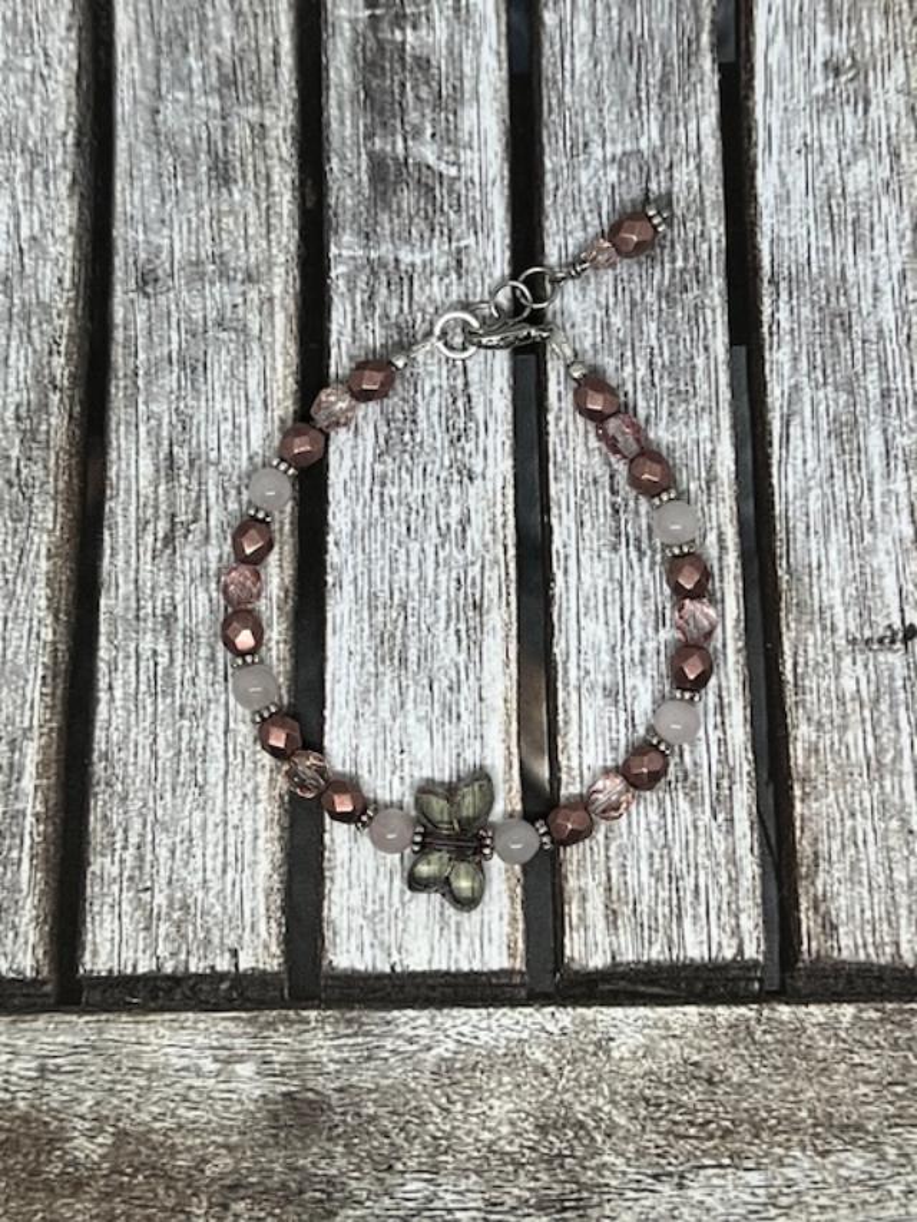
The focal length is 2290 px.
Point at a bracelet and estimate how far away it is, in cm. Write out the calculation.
Position in the image: (674, 523)
Edge pixels: (421, 890), (628, 214)
Size in the image = sqrt((628 - 421)**2 + (890 - 214)**2) = 707 px
Actual size ~ 10.0 cm
Depth = focal length * actual size / size in the image = 2290 * 10.0 / 707 = 32.4 cm
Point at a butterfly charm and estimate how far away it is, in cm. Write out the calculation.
Position in the image: (453, 840)
Edge pixels: (449, 901), (462, 781)
Size in the image = sqrt((462 - 449)**2 + (901 - 781)**2) = 121 px
Actual size ~ 1.7 cm
Depth = focal length * actual size / size in the image = 2290 * 1.7 / 121 = 32.2 cm
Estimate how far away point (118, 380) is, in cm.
33.8
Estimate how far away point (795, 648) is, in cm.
32.5
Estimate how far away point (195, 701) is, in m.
0.327
